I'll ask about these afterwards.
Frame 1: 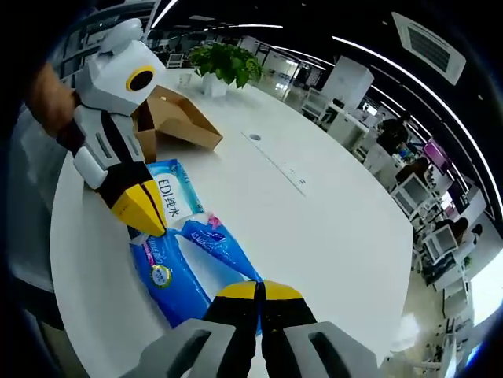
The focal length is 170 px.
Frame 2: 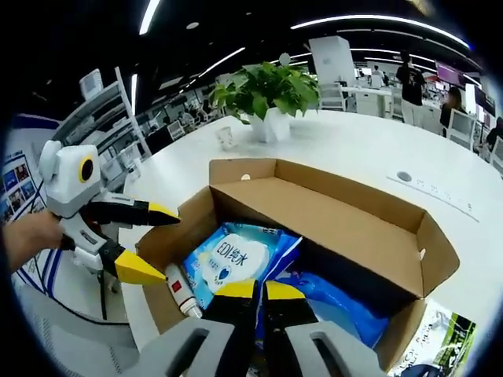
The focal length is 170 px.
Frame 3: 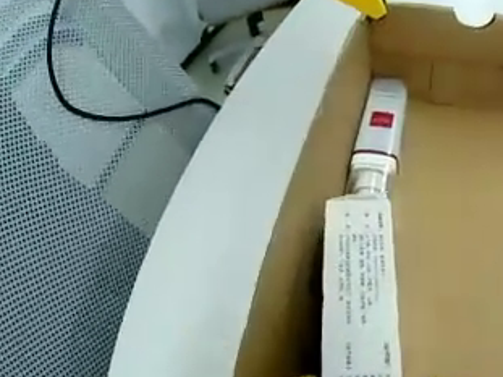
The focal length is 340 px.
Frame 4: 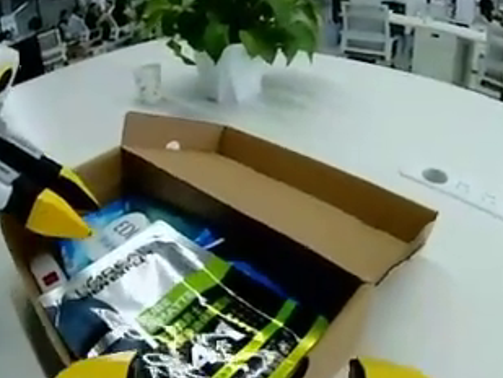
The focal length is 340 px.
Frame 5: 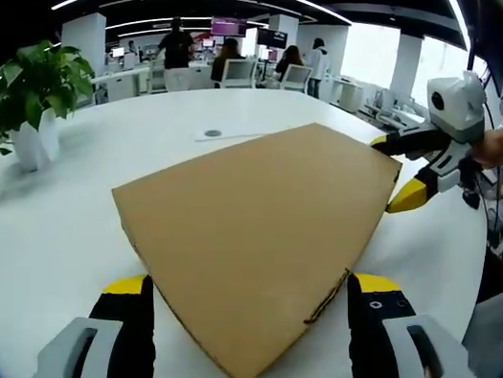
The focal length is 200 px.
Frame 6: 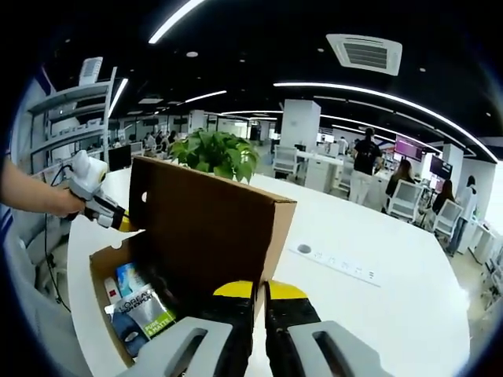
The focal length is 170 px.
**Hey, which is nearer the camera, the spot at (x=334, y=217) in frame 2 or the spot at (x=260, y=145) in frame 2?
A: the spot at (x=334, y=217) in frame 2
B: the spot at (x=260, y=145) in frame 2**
A

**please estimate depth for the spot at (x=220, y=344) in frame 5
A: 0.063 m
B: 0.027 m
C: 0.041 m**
A

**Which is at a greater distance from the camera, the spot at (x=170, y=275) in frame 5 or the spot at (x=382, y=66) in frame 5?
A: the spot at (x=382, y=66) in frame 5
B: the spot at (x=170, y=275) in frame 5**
A

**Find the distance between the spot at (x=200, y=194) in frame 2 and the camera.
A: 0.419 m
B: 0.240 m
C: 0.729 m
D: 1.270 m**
B

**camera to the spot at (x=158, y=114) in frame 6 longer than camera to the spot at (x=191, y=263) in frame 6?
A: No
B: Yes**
B

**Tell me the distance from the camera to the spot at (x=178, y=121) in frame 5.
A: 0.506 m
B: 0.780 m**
A

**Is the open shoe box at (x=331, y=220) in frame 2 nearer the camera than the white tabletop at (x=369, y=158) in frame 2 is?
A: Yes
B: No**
A

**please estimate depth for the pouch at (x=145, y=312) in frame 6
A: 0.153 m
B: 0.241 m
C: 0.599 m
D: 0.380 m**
A

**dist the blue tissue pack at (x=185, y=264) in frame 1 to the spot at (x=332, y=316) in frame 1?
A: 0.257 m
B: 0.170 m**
A

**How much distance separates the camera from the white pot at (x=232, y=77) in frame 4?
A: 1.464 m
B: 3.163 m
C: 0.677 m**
C

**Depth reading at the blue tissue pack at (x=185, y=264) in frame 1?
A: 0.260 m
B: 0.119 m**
B

